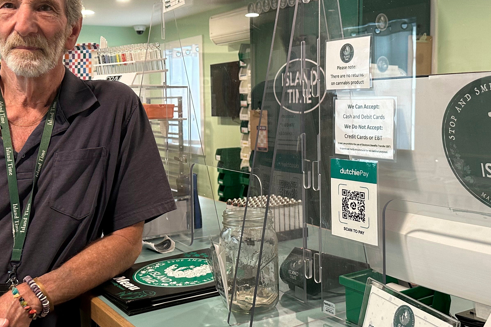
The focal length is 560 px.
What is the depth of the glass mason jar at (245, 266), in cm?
124.6
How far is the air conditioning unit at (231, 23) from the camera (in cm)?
193.9
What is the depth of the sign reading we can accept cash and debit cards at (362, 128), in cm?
106.2
